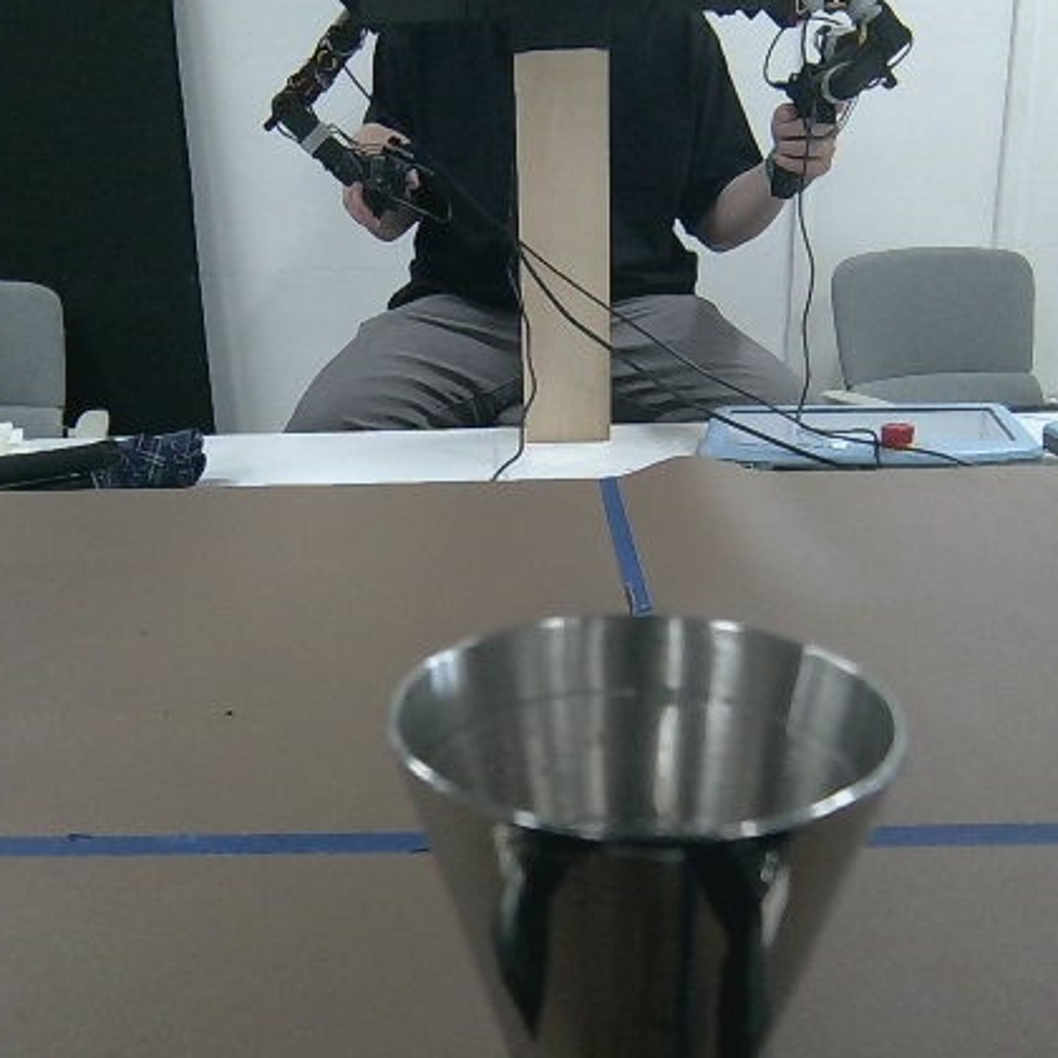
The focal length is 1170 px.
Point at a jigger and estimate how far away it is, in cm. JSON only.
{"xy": [648, 792], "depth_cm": 13.5}
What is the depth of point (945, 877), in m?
0.287
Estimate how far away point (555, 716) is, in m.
0.134
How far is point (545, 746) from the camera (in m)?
0.134
